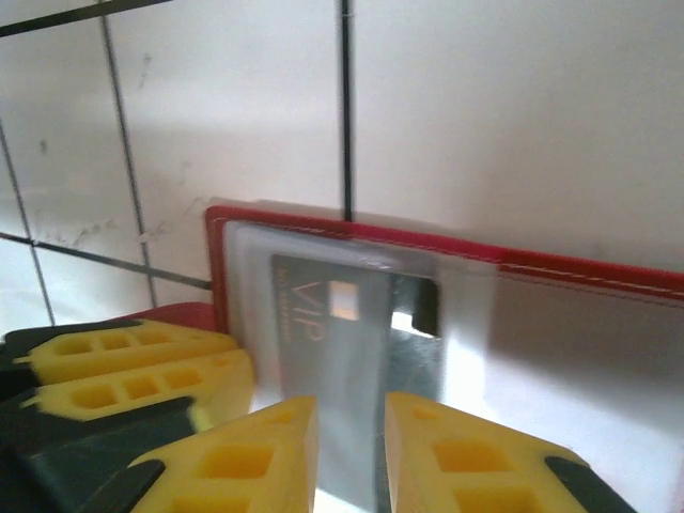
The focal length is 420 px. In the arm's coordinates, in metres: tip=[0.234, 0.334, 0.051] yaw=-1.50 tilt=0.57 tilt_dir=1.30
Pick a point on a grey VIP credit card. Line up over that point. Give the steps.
Grey VIP credit card: at (320, 353)
Where the gripper would land: (406, 356)
Offset right in the picture: about -0.027 m
Offset up in the picture: about -0.005 m
Picture right, in the arm's axes = (cos(yaw), sin(yaw)) = (cos(-1.50), sin(-1.50)) = (0.071, -0.997)
Picture up, in the arm's axes = (-sin(yaw), cos(yaw)) = (0.997, 0.071)
Move = offset right * picture right + offset up * picture up = -0.027 * (0.071, -0.997) + (-0.005) * (0.997, 0.071) = (-0.007, 0.027) m
New position = tip + move = (0.234, 0.334) + (-0.007, 0.027) = (0.227, 0.361) m
Length of the move = sqrt((-0.007)^2 + 0.027^2) = 0.028 m
Lined up before moving (within 0.02 m)? 0.028 >= 0.02, so no
